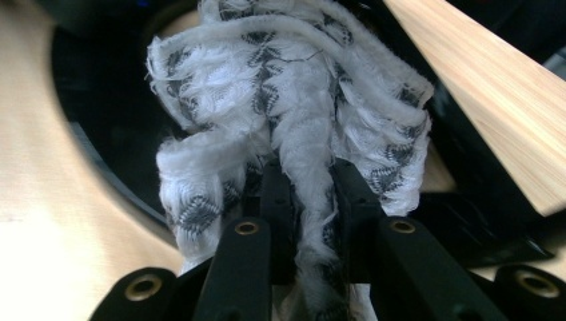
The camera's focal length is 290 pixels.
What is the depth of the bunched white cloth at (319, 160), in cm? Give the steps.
Real size ≈ 8.6 cm
Endpoints: (156, 160), (425, 160)
Size in the image = 425 - 156 = 269 px
Depth = focal length · real size / size in the image = 290 · 8.6 / 269 = 9.3 cm
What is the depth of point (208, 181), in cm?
8.2
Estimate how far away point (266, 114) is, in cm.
9.4
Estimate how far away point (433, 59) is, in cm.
25.5
